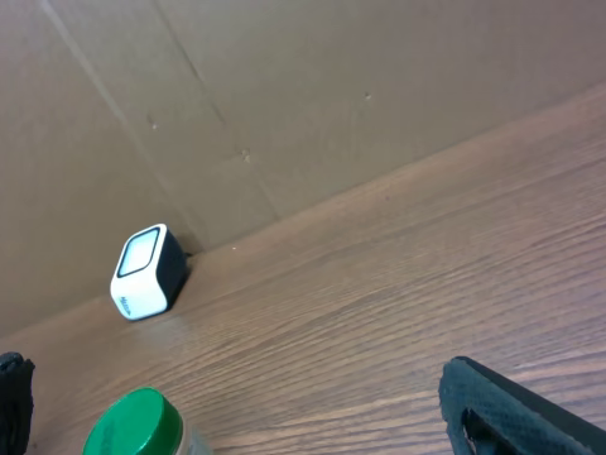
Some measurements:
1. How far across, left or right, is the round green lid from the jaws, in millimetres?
72 left
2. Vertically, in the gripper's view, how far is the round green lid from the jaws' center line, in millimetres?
163 down
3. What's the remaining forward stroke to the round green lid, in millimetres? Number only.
118
